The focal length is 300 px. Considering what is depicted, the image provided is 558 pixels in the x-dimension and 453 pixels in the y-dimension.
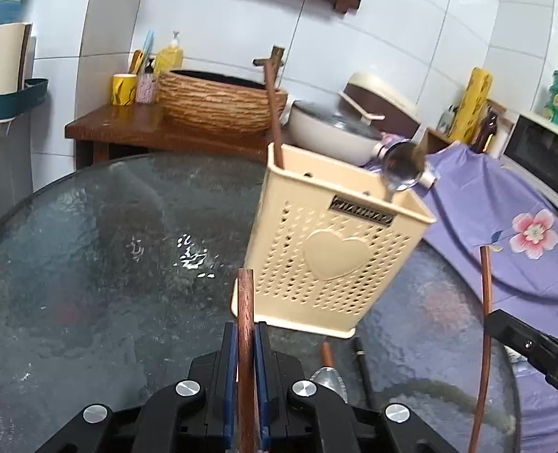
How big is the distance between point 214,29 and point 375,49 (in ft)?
2.047

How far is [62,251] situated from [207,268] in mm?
173

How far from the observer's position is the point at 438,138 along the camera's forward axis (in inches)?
45.68

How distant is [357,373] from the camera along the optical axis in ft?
0.873

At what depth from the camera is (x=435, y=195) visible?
77.2 centimetres

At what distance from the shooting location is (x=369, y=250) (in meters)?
0.238

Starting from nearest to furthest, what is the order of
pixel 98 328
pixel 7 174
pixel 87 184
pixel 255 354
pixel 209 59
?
pixel 255 354
pixel 98 328
pixel 87 184
pixel 7 174
pixel 209 59

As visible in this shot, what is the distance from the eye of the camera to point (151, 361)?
21.3 centimetres

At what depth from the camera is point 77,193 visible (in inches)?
14.80

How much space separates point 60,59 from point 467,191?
50.80 inches

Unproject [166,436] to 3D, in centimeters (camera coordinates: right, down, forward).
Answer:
(-2.5, 4.9, 5.4)

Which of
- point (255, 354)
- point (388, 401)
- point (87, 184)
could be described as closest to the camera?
point (255, 354)

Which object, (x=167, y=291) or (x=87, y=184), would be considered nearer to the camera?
(x=167, y=291)

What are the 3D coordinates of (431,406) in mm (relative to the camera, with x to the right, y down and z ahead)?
(169, 184, 248)

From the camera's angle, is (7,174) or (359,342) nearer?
(359,342)

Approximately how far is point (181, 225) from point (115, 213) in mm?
94

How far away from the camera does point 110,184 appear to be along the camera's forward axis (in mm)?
424

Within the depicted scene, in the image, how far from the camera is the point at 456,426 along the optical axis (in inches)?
9.02

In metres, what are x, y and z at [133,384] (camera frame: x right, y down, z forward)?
(-0.111, 0.121, 0.189)

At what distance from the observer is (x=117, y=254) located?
304 mm

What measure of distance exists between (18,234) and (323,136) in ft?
2.306

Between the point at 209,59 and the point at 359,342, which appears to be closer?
the point at 359,342

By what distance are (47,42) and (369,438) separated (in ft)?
3.170
